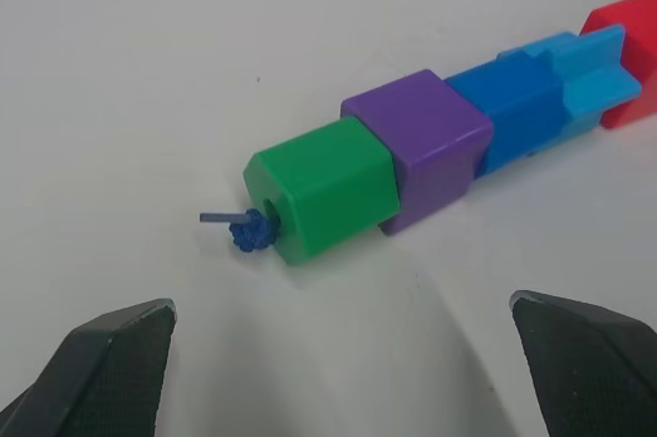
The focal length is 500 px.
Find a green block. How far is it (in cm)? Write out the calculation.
Pixel: (320, 191)
Endpoints: (267, 214), (389, 151)
Apparent size = √((389 - 267)² + (214 - 151)²) = 137 px
Physical size ≈ 3.5 cm
Depth = focal length · physical size / apparent size = 500 · 3.5 / 137 = 12.8 cm
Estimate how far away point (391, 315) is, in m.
0.132
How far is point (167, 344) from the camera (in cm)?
9.7
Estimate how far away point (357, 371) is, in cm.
12.3
